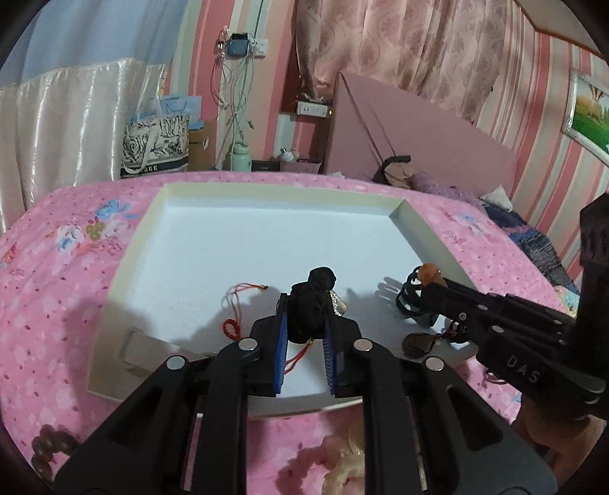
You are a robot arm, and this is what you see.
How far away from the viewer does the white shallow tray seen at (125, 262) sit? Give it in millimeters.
145 millimeters
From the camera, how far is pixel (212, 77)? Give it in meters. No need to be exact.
0.78 meters
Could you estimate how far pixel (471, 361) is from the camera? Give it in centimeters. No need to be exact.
16 centimeters
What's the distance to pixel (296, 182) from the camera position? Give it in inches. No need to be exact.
14 inches
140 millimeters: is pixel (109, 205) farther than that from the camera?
Yes
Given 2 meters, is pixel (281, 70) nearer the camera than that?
Yes
